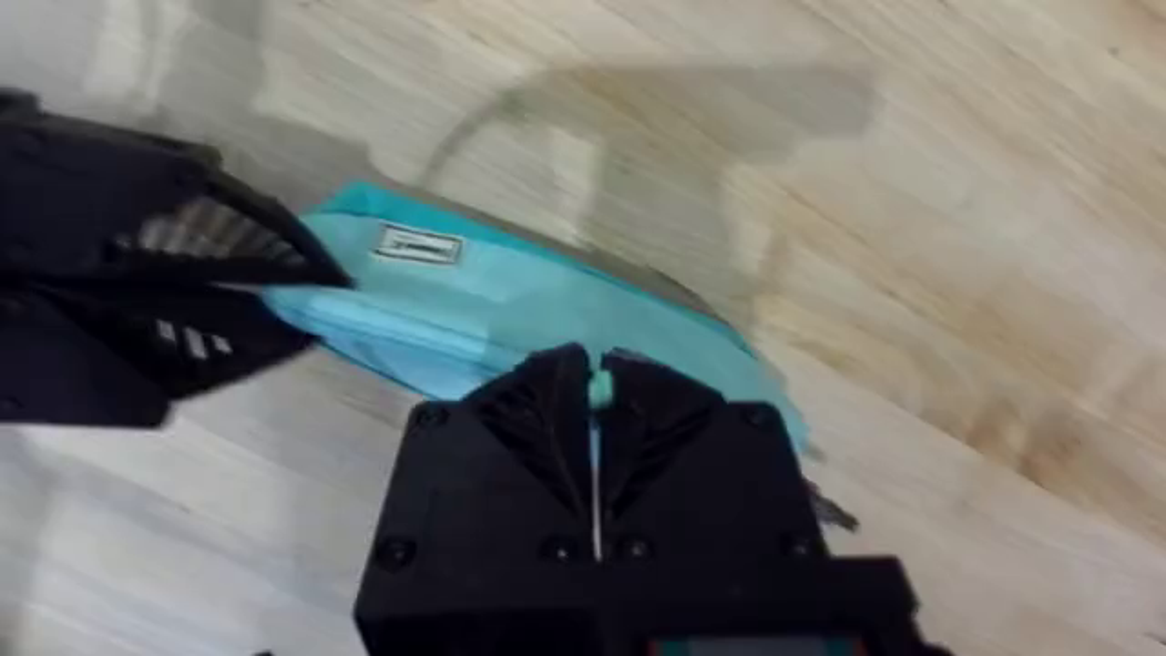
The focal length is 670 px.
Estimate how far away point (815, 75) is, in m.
0.307
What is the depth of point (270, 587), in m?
0.361
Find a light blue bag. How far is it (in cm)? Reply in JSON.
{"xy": [470, 297], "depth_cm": 25.3}
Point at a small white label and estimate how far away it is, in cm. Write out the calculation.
Pixel: (414, 245)
Edge pixels: (384, 239), (460, 254)
Apparent size = √((460 − 384)² + (254 − 239)²) = 77 px
Physical size ≈ 3.1 cm
Depth = focal length × physical size / apparent size = 670 × 3.1 / 77 = 27.0 cm
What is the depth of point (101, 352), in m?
0.192
